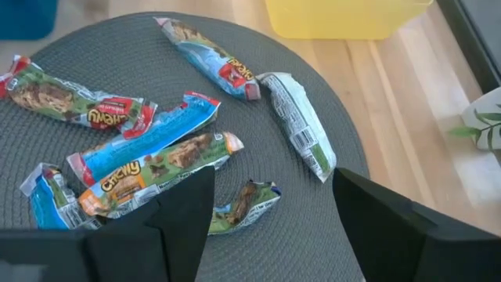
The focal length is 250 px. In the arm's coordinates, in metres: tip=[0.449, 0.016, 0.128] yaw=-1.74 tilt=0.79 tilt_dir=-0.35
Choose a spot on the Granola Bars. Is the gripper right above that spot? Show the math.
Granola Bars: at (153, 169)
Going straight down, the gripper lands at: (239, 215)
Gap right in the picture ≈ -0.072 m
Gap up in the picture ≈ 0.034 m
Picture right, in the arm's axes = (cos(yaw), sin(yaw)) = (cos(-1.74), sin(-1.74)) = (-0.168, -0.986)
Picture up, in the arm's axes = (-sin(yaw), cos(yaw)) = (0.986, -0.168)
Move = gap right × picture right + gap up × picture up = -0.072 × (-0.168, -0.986) + 0.034 × (0.986, -0.168) = (0.046, 0.065) m
Target = tip + move = (0.449, 0.016) + (0.046, 0.065) = (0.495, 0.081) m
Distance to move = √(0.046² + 0.065²) = 0.080 m
Lined up (within 0.02 m)? 0.080 ≥ 0.02, so no
